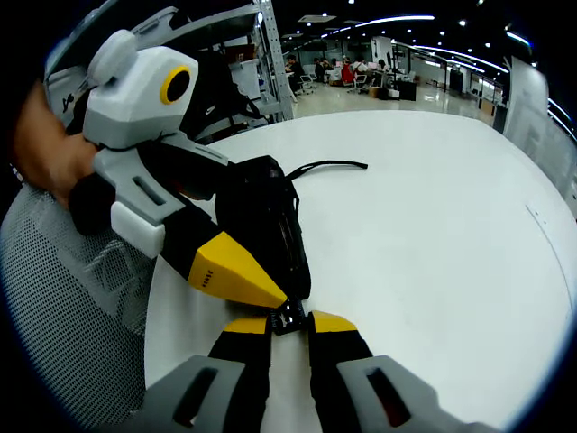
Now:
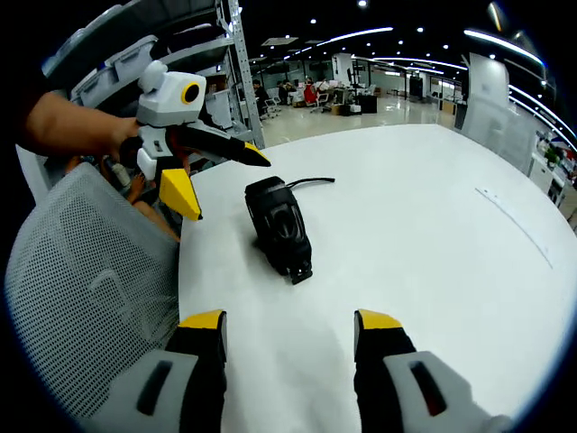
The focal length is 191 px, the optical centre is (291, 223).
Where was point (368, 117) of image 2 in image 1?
[406, 104]
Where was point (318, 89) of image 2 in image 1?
[356, 70]
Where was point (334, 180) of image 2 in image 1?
[365, 166]
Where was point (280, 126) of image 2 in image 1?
[315, 103]
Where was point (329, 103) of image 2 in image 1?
[367, 85]
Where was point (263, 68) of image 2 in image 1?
[300, 44]
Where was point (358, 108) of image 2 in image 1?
[396, 93]
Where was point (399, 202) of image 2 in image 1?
[449, 212]
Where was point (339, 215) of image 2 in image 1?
[368, 219]
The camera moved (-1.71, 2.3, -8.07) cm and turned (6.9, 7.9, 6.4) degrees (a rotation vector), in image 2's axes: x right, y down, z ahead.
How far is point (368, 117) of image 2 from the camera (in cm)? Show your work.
Match in image 1: (406, 104)
Lens distortion: too large to triangulate
Depth by eye: about 351.8 cm
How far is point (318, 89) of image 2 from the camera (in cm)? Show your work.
Match in image 1: (356, 70)
Lens distortion: too large to triangulate
Depth by eye: about 376.3 cm
